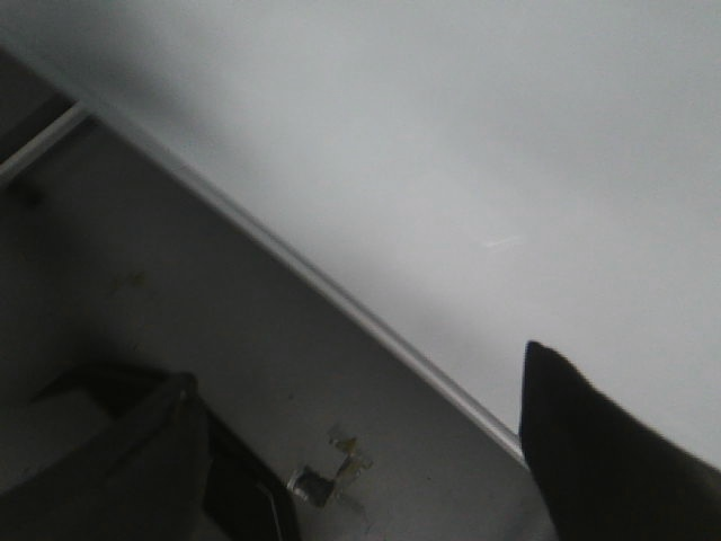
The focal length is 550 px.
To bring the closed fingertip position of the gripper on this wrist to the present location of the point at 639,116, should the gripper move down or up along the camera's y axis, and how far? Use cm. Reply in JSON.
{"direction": "up", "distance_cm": 9.7}

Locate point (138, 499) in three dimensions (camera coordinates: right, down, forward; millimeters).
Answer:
(-33, 36, 84)

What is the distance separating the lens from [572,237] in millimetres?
302

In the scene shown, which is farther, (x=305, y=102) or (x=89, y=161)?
(x=89, y=161)

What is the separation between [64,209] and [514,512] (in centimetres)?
109.2

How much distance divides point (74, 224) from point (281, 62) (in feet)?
3.202

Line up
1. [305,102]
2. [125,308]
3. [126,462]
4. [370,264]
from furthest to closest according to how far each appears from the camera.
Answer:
[125,308]
[370,264]
[305,102]
[126,462]

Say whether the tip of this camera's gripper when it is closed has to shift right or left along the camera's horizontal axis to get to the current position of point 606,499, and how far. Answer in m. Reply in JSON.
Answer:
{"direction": "right", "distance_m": 0.034}

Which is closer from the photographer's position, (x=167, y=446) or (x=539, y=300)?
(x=167, y=446)

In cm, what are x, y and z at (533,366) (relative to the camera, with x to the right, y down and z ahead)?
(3.5, 2.2, 11.1)

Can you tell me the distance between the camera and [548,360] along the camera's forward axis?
118 millimetres

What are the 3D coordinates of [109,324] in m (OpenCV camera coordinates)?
(-0.491, 0.132, 1.110)

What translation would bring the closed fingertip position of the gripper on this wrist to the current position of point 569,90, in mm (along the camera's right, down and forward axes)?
(99, -112, 153)

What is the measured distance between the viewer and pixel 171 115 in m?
0.445

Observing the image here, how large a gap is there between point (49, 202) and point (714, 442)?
1.235m

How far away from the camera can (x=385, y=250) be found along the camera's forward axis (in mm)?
386

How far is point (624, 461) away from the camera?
77 mm

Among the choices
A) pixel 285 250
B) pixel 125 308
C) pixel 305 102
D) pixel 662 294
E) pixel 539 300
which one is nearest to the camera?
pixel 662 294

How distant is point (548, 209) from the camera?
30.3cm

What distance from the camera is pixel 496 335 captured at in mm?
366

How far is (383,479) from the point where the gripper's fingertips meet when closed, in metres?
1.016

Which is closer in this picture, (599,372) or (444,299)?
(599,372)

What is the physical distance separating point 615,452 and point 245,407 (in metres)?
1.066

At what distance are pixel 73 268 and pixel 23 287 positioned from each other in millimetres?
99

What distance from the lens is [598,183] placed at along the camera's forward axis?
28.1 centimetres

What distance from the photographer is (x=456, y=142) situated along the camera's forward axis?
1.039 feet

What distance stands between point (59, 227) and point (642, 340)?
45.88 inches
